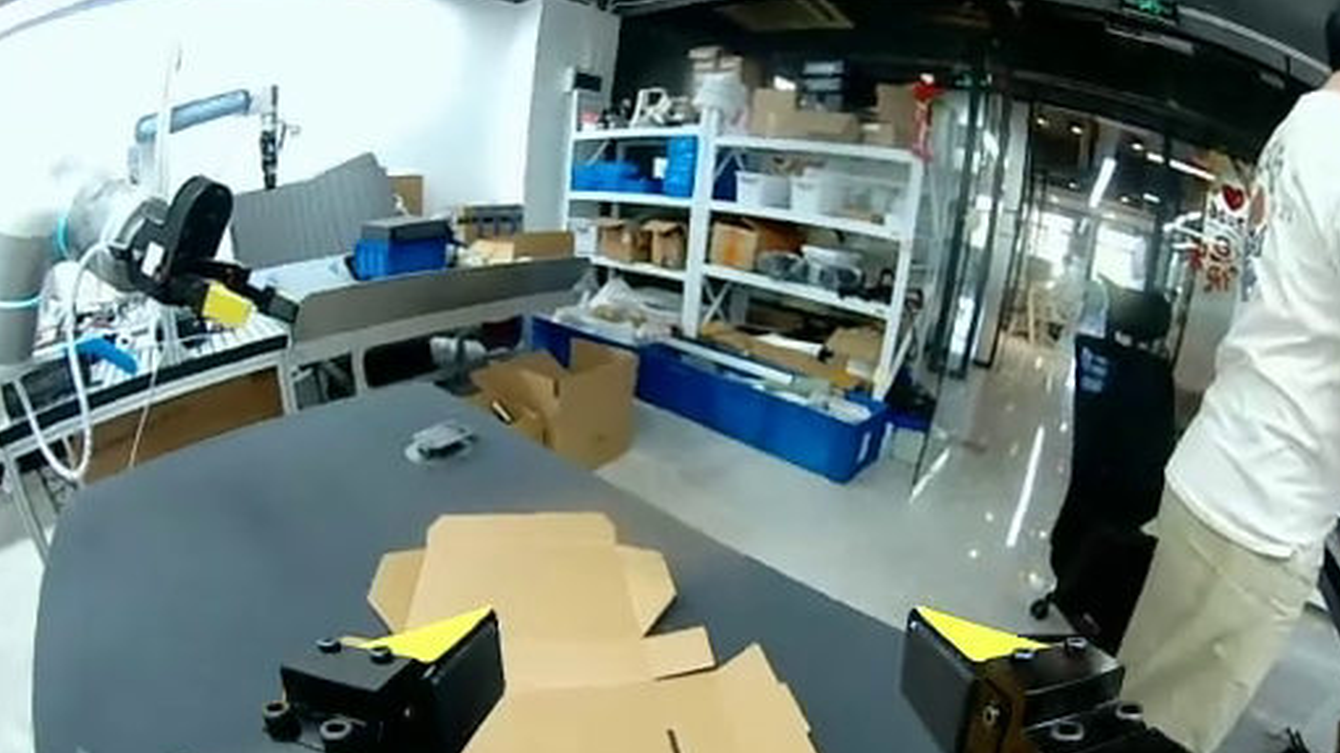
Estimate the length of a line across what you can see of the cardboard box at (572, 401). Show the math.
True span ~ 57.6 cm
Edge pixels: (489, 395), (631, 406)
Apparent span = sqrt((631 - 489)**2 + (406 - 395)**2) = 142 px
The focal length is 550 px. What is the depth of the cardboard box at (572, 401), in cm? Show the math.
Depth = focal length * true span / apparent span = 550 * 57.6 / 142 = 223.1 cm
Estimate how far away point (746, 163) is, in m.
2.76
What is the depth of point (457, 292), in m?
1.95
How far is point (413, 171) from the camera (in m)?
2.87
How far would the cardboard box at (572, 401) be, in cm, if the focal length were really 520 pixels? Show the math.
Depth = focal length * true span / apparent span = 520 * 57.6 / 142 = 210.9 cm
